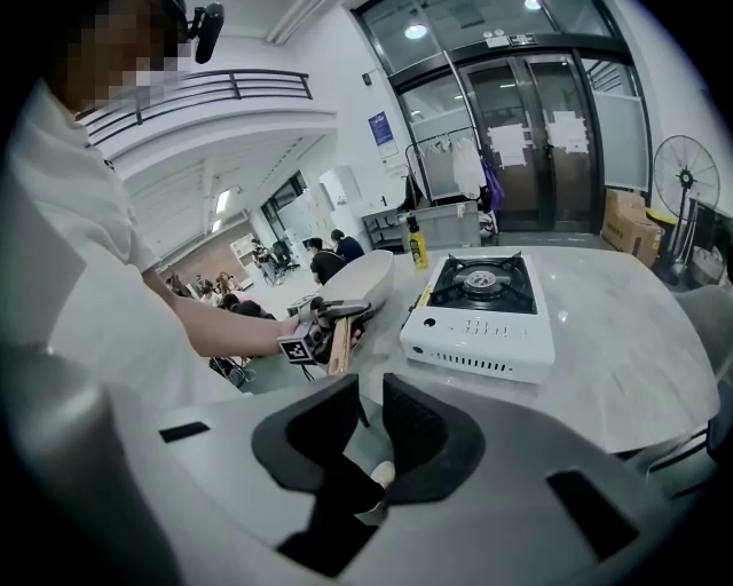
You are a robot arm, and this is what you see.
Q: How much further away from here is the point at <364, 190> than the stove located at <482, 316>? In m, please.
A: approximately 2.56 m
Q: Out of the point at <223, 183> and the point at <270, 163>, which one is the farther away?
A: the point at <270, 163>
Q: The point at <263, 168>: less than 7 m from camera?
A: yes
Q: The point at <425, 204> is how far from the camera? In m, please.
A: approximately 2.31 m
Q: How far off is the point at <380, 174> from whoever took this picture? In m, please.
A: approximately 2.49 m
